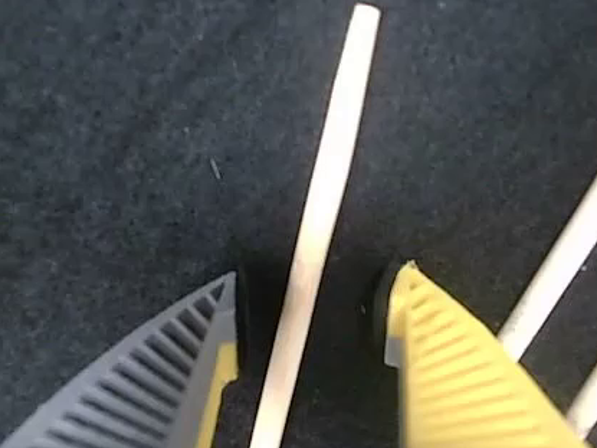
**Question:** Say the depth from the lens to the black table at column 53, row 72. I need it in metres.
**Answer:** 0.104 metres

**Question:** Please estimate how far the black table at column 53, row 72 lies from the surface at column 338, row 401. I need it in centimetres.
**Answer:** 8.4 centimetres

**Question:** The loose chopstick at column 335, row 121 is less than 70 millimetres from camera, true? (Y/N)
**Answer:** N

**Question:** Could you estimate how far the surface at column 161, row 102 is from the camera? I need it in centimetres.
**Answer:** 10.8 centimetres

